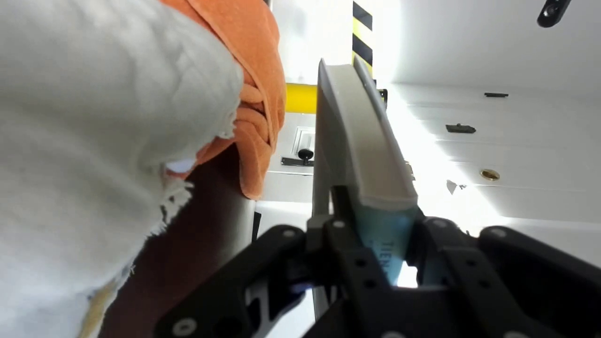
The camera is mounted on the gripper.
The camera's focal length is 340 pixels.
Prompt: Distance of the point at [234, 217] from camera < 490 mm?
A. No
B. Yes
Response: B

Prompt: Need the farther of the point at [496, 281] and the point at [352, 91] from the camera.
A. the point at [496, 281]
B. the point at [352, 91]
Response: B

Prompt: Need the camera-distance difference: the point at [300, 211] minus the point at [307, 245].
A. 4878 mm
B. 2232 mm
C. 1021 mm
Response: C

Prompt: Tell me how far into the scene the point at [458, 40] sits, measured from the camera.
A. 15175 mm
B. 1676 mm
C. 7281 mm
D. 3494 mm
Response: B

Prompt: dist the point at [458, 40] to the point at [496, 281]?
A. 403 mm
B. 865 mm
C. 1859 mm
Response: C

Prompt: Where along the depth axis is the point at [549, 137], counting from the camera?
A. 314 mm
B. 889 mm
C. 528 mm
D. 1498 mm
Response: D

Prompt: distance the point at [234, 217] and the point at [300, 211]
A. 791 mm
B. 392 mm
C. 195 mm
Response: A

